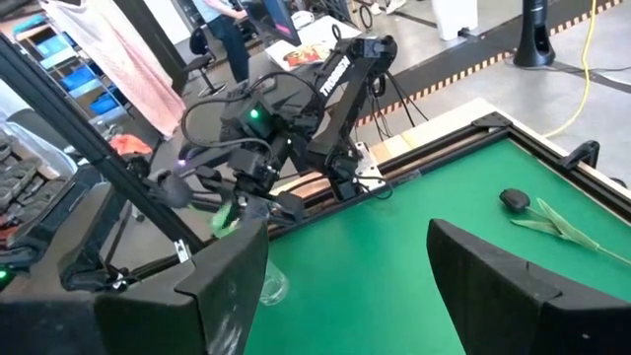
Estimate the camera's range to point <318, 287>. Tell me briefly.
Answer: Seen from the camera, point <318, 287> lies at a depth of 59.3 cm.
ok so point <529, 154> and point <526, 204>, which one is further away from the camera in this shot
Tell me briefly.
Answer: Between point <529, 154> and point <526, 204>, the object deeper in the scene is point <529, 154>.
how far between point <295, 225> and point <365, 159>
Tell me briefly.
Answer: The distance separating point <295, 225> and point <365, 159> is roughly 23.6 cm.
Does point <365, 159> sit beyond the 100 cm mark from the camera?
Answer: Nope
